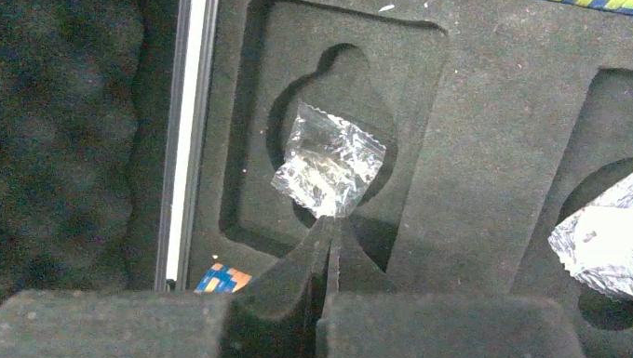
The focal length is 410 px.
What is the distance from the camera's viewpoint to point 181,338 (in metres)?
0.032

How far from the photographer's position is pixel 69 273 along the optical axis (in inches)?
6.11

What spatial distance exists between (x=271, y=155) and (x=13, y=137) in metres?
0.080

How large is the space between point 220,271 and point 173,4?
9.8 centimetres

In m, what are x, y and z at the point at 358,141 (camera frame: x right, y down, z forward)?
(0.016, -0.014, 0.146)

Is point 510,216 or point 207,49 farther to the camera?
point 207,49

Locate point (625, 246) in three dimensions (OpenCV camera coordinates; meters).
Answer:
(0.099, 0.022, 0.121)

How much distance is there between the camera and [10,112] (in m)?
0.123

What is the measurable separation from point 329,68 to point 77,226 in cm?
10.7

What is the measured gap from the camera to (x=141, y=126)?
6.03 inches

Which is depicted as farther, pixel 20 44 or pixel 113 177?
pixel 113 177

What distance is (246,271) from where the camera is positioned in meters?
0.160

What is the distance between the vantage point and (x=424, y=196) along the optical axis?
0.127m

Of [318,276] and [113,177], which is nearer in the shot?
[318,276]

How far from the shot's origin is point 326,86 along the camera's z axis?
151 mm

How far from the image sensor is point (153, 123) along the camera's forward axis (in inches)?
5.95

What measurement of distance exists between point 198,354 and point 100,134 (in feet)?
0.439
